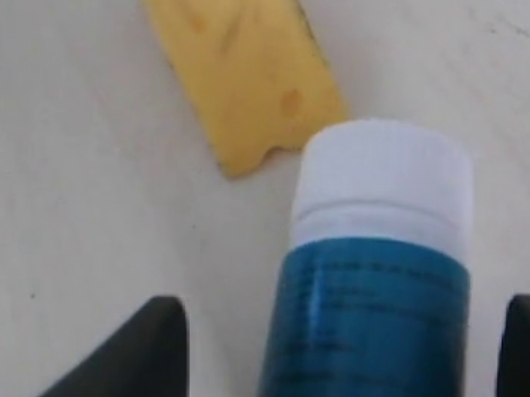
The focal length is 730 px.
How far would my fingertips travel in a straight line to get to the yellow sponge seen at x=217, y=3 in centimetres? About 8.8 centimeters.
the move, not forward, that aims the claw at the bottle seen at x=368, y=332 in centimetres? Right 0.3 centimeters, then up 0.9 centimeters.
